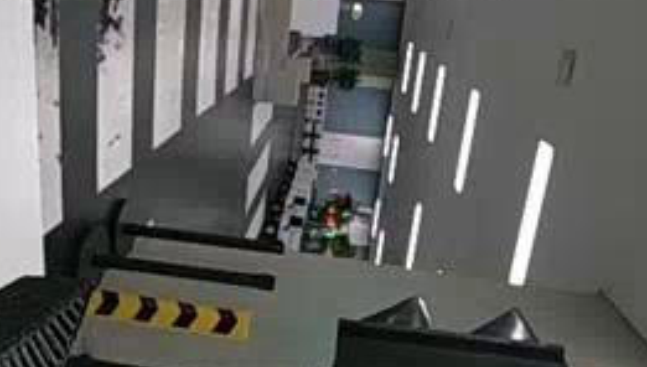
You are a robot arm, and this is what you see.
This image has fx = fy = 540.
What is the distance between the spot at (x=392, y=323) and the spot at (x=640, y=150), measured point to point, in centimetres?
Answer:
188.1
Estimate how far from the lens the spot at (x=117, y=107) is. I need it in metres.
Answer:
2.579
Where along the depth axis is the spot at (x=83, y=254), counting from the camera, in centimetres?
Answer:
239.0
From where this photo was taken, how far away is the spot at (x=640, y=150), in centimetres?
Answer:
295.1
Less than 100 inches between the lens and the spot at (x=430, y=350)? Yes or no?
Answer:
Yes.
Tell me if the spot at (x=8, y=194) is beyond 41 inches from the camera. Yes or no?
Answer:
No.
